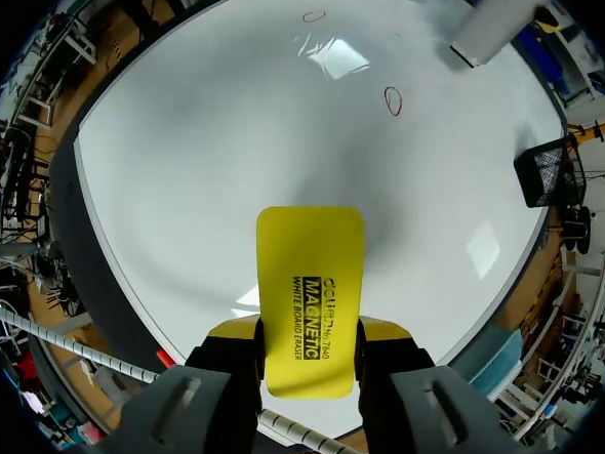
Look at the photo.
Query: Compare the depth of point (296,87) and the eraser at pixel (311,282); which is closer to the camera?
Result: The eraser at pixel (311,282) sits closer.
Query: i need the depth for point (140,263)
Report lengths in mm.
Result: 174 millimeters, roughly.
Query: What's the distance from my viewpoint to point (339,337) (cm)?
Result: 9 centimeters.
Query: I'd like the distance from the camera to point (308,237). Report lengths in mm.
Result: Roughly 89 millimeters.
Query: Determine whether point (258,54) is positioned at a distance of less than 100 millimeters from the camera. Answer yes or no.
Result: No
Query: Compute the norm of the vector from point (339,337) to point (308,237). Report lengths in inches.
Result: Straight line: 2 inches.
